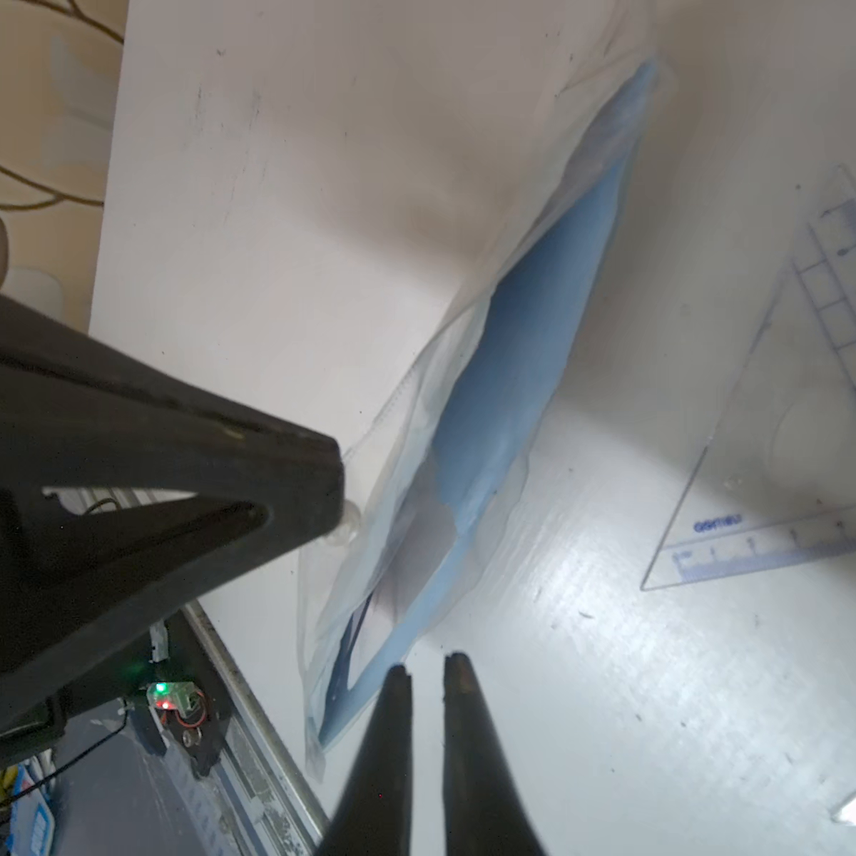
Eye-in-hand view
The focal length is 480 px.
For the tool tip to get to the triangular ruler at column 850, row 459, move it 10.2 centimetres to the right, 2.9 centimetres up and 3.6 centimetres forward.
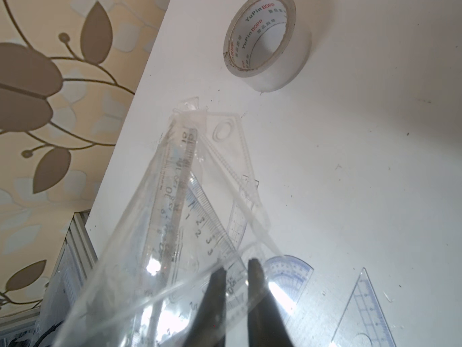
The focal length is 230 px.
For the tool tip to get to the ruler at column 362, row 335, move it 10.9 centimetres to the right, 13.0 centimetres down and 4.3 centimetres forward.
